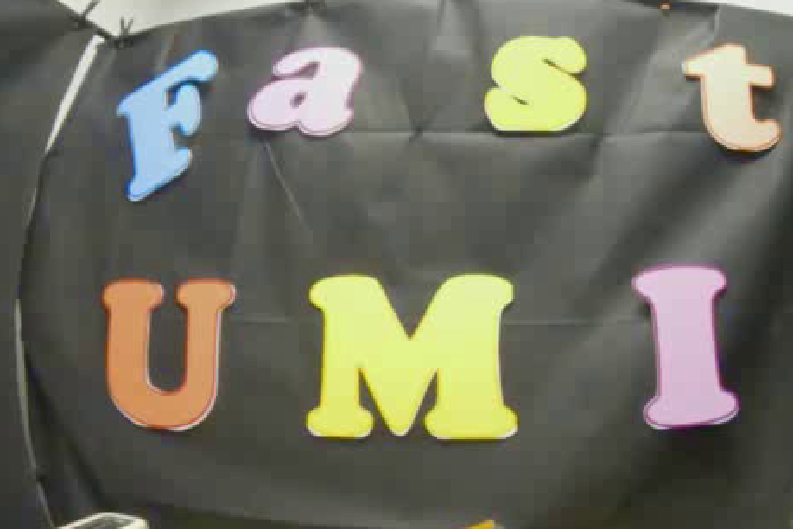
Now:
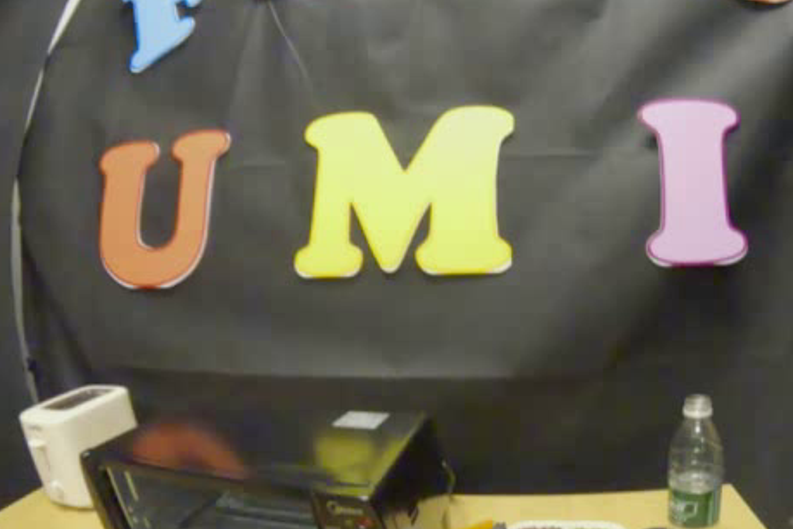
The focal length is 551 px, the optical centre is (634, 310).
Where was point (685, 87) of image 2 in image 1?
[675, 249]
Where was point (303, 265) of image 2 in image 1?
[315, 424]
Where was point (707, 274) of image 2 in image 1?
[702, 432]
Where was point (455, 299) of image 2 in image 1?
[464, 461]
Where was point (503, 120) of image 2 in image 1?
[502, 289]
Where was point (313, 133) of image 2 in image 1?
[317, 294]
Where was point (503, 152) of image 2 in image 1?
[504, 322]
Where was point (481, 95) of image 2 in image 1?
[480, 262]
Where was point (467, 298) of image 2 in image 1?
[476, 460]
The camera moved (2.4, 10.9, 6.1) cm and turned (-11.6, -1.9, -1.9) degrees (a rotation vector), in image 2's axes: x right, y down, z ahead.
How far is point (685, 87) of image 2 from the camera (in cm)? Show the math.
In image 1: (675, 249)
Lens distortion: too large to triangulate
Depth ≈ 84.4 cm
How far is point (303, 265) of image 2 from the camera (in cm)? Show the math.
In image 1: (315, 424)
Lens distortion: too large to triangulate
Depth ≈ 76.1 cm
